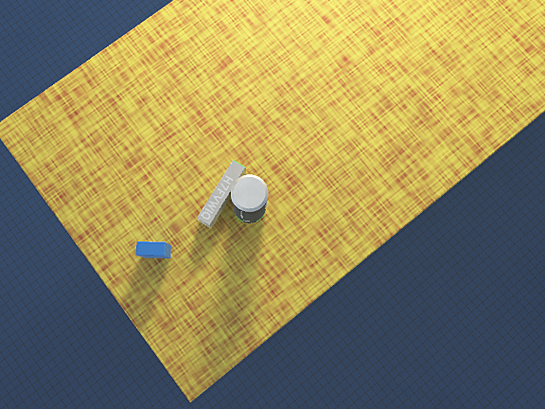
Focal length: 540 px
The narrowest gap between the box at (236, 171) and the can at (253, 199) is 0.9 cm.
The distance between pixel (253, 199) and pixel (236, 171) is 11.4 cm.
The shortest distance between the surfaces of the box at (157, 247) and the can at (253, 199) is 11.4 cm.
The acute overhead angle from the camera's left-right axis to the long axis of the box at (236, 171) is 60 deg.
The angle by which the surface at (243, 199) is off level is 0 deg.
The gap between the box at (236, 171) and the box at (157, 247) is 5.9 cm.
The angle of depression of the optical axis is 80 deg.
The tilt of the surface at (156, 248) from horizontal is 0 deg.
